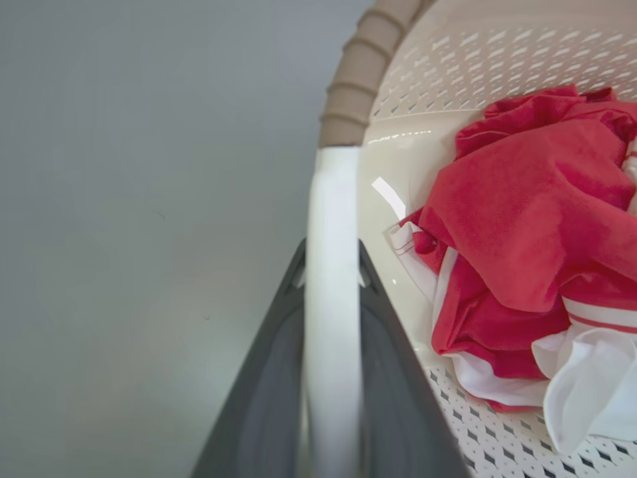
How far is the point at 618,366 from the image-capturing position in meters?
0.14

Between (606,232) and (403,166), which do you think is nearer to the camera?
(606,232)

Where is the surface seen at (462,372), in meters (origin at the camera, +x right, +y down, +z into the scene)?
(0.086, 0.079, 0.192)

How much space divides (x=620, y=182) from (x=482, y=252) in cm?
7.4

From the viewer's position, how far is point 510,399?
176 mm

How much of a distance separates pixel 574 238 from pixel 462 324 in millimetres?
76

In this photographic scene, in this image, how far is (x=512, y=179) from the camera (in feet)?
0.50

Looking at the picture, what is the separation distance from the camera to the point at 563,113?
0.532 ft

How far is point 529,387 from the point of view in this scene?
175mm

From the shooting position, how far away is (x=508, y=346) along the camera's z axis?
0.586ft

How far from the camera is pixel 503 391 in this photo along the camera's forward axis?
181mm

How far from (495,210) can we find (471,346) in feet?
0.28

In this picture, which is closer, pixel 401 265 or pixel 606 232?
pixel 606 232

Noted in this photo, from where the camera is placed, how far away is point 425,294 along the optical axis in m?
0.20

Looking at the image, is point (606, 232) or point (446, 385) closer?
point (606, 232)

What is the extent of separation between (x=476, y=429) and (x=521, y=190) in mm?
128

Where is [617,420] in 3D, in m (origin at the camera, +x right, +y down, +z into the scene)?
(0.146, 0.089, 0.151)

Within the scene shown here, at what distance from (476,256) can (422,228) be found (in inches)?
1.40

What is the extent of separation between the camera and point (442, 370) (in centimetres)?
20.3

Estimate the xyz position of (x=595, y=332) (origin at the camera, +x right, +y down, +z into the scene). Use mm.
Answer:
(135, 46, 153)
